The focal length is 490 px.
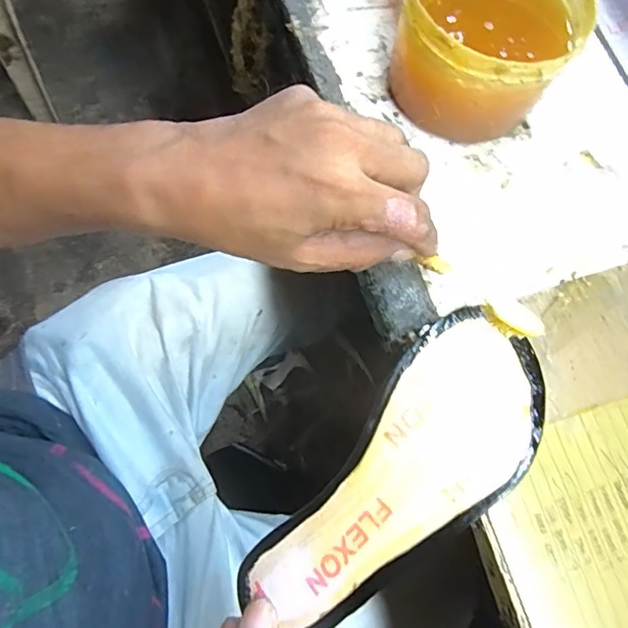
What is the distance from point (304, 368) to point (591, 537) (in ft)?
2.430

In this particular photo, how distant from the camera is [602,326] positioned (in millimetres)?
313

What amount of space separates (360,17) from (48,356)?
15.56 inches

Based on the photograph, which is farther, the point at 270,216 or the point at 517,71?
the point at 517,71

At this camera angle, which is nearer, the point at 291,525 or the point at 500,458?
the point at 500,458

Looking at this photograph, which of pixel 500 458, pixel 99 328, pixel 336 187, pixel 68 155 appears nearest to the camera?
pixel 336 187

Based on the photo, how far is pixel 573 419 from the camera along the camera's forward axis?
296 mm

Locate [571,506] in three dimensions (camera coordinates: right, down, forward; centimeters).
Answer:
(14.9, 11.0, 28.3)

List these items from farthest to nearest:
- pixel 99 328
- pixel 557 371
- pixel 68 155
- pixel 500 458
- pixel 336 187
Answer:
pixel 99 328 → pixel 557 371 → pixel 500 458 → pixel 68 155 → pixel 336 187

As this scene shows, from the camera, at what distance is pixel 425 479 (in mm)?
277

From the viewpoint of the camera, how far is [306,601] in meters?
0.297

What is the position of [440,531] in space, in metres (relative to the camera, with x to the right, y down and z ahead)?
(0.069, 0.117, 0.272)

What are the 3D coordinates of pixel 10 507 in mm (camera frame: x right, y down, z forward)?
(-183, 116, 323)

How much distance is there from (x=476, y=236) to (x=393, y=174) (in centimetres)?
11.7

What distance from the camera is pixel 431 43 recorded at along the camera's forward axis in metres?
0.281

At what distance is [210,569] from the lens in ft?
1.478

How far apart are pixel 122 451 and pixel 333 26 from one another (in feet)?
1.313

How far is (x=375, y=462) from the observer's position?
285 millimetres

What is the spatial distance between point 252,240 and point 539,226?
215 millimetres

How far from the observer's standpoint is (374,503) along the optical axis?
285 millimetres

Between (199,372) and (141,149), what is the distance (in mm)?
273

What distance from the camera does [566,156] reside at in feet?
1.155

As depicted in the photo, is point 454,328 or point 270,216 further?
point 454,328
